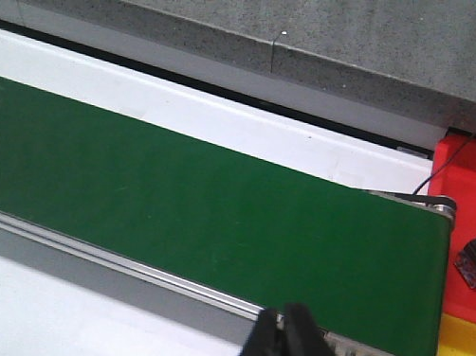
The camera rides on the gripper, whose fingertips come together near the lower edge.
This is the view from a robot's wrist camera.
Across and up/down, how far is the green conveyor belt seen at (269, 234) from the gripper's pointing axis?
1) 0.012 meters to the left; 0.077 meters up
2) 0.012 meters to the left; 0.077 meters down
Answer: 2
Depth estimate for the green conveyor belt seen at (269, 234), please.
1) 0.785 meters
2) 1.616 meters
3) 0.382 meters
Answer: 3
